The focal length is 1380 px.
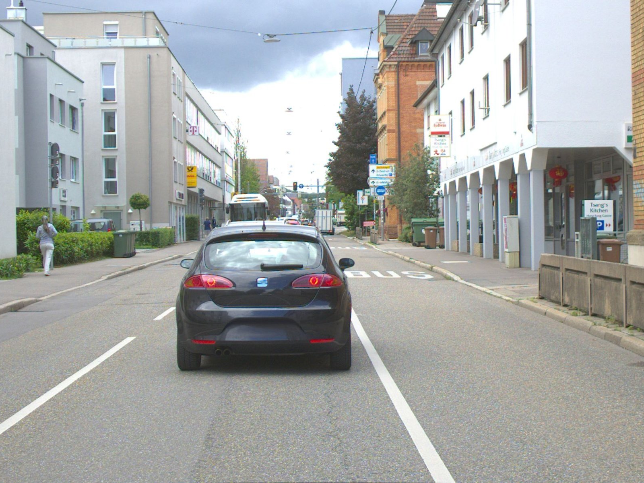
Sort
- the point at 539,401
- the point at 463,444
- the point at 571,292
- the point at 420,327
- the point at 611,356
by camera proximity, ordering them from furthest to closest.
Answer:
the point at 571,292, the point at 420,327, the point at 611,356, the point at 539,401, the point at 463,444

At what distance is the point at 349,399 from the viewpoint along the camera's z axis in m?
11.6

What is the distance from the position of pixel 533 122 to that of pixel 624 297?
18959 mm

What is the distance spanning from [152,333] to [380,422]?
8942 millimetres

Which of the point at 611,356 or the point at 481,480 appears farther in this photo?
the point at 611,356

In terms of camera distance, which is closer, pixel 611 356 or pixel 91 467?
pixel 91 467

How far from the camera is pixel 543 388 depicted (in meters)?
12.5

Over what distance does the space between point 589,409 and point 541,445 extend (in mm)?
1965

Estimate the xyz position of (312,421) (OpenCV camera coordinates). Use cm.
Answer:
(-7, 134, 1035)

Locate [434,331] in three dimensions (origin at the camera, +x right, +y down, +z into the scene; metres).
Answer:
(1.54, 1.22, 18.85)

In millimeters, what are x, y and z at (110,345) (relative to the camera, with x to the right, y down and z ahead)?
(-2633, 1288, 17115)

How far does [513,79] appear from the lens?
41.1 meters

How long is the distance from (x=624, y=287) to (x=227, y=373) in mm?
6961

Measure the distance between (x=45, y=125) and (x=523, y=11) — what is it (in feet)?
113

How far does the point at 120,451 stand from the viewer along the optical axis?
911cm

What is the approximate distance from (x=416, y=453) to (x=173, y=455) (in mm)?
1566

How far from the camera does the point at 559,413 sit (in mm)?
10945

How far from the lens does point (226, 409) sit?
1081 centimetres

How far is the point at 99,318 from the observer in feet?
71.0

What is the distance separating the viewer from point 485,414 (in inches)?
424

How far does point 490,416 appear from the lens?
10.8m

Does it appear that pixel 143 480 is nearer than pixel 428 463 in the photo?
Yes

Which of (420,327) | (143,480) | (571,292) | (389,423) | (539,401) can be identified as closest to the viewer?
(143,480)
